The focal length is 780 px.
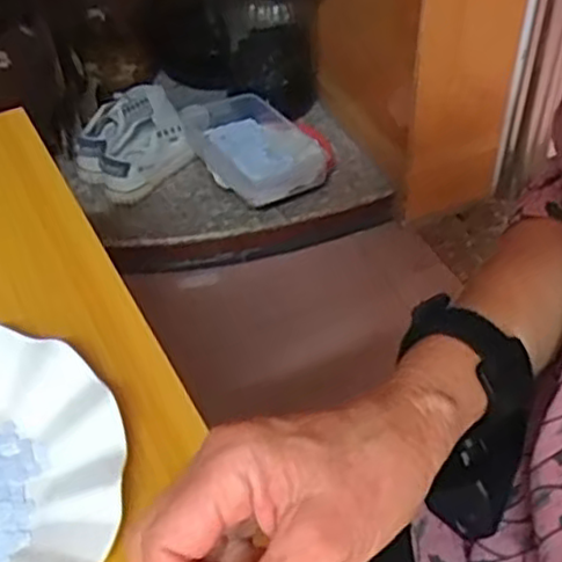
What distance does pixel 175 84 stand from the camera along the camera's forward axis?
4.717ft

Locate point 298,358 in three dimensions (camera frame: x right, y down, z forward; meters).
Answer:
(0.025, 0.108, 1.103)

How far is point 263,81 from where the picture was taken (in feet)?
4.177

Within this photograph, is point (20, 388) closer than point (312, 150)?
Yes

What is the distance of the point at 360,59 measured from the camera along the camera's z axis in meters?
1.199

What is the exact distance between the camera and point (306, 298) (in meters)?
1.174

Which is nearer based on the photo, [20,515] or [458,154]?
[20,515]

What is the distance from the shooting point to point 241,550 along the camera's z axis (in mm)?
322

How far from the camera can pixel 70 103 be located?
1.377 m

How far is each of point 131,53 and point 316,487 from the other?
1296mm

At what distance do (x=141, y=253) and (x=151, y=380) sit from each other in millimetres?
762

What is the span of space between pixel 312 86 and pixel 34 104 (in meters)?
0.466

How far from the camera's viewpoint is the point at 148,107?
4.220ft

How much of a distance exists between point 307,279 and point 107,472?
2.734 ft

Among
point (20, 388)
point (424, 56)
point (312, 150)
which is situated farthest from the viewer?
point (312, 150)

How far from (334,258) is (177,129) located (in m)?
0.337

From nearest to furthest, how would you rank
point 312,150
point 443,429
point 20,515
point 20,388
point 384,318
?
point 443,429
point 20,515
point 20,388
point 384,318
point 312,150

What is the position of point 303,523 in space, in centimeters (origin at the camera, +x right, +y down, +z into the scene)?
(0.8, 8.5, 27.8)

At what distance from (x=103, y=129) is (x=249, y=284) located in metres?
0.359

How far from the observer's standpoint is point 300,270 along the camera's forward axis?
1207mm

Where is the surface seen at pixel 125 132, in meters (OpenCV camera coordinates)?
(-0.251, -0.240, 1.248)

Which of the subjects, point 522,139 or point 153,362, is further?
point 522,139

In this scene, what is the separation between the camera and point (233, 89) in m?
1.285
